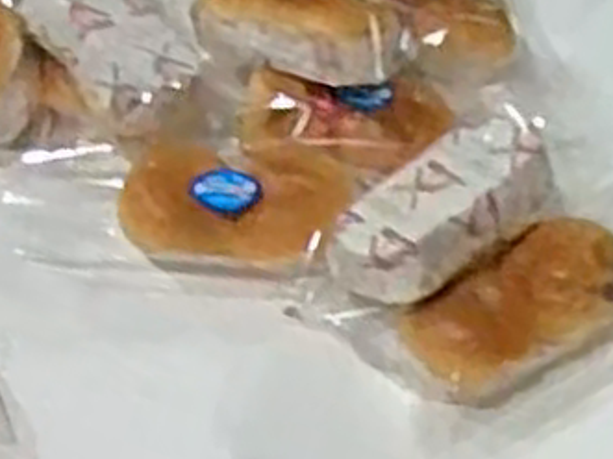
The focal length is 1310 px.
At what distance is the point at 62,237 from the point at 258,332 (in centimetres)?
13.7

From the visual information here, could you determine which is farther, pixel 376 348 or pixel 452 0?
pixel 452 0

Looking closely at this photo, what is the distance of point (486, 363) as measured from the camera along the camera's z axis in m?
0.68

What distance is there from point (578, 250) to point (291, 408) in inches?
6.91

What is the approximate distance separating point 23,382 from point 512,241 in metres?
0.28

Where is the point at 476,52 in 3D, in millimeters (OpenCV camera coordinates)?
(107, -112, 840)

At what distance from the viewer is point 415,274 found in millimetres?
688

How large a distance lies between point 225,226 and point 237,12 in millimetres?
140

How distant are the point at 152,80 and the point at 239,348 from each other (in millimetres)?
164

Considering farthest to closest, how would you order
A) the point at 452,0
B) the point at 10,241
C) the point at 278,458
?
the point at 452,0 > the point at 10,241 > the point at 278,458

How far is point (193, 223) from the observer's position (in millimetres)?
757

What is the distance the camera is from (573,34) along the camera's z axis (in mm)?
889

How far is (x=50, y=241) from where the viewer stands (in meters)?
0.78

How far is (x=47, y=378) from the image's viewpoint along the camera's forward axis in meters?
0.73

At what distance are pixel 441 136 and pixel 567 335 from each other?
0.434 feet

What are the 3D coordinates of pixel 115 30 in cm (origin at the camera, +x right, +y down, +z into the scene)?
(-11.2, -11.7, 76.4)

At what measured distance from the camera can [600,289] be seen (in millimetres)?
719

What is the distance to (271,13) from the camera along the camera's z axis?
786 millimetres

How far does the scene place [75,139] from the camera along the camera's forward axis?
815 millimetres

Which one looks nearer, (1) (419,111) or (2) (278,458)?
(2) (278,458)

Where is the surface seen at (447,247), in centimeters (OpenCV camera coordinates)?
(7.3, 0.9, 69.8)

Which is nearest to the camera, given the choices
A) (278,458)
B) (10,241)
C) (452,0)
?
(278,458)

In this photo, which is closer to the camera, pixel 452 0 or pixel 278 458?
pixel 278 458
